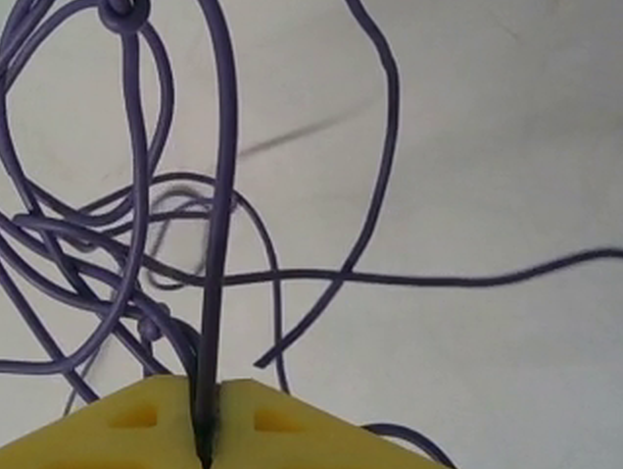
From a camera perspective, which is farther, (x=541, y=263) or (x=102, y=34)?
(x=102, y=34)

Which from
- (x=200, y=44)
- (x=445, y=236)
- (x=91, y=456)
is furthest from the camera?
(x=200, y=44)

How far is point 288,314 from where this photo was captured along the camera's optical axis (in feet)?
0.730

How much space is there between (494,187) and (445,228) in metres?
0.016

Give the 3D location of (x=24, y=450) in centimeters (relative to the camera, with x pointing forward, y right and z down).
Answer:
(7.2, -2.7, 2.0)

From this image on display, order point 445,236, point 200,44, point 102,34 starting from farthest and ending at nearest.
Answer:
1. point 102,34
2. point 200,44
3. point 445,236

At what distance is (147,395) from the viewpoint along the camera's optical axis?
0.279 feet

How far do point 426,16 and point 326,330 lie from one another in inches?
3.41

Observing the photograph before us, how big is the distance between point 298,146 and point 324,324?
0.049 metres

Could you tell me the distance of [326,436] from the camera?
0.079 metres

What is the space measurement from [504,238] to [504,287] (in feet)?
0.036

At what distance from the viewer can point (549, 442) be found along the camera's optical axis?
18.2 centimetres

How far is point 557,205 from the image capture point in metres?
0.177

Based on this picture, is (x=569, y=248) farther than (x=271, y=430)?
Yes

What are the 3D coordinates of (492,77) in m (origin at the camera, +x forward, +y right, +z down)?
(0.183, 0.042, -0.037)

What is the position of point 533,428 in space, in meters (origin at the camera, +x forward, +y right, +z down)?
(0.184, 0.048, 0.042)

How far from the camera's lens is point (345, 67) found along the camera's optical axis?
206 mm

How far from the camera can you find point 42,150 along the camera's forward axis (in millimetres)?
292

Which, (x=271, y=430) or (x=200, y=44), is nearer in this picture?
(x=271, y=430)

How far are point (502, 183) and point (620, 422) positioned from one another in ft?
0.179

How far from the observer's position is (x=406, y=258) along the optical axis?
0.200 m

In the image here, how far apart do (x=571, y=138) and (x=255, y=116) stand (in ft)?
0.295

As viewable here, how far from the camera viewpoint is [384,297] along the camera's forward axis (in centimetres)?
20.4
